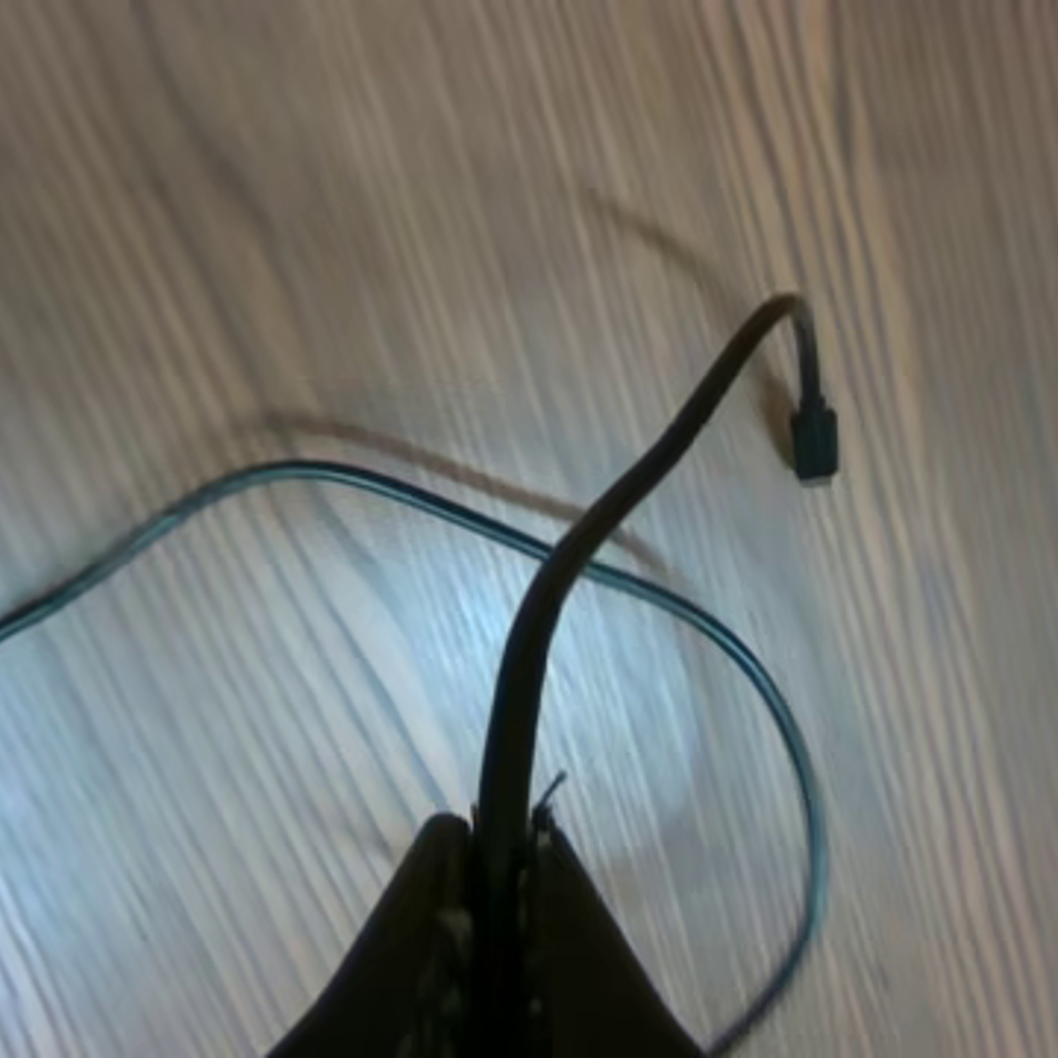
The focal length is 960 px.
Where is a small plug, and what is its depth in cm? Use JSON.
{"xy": [815, 421], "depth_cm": 26.9}
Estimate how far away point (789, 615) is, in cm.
28.2
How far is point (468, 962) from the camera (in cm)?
7.5
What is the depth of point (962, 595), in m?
0.292
